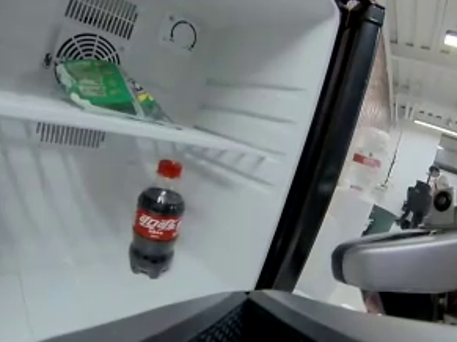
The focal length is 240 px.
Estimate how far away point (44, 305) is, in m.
0.188
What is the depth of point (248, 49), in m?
0.304
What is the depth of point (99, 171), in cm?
29.6
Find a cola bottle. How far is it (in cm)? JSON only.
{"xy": [159, 204], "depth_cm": 26.8}
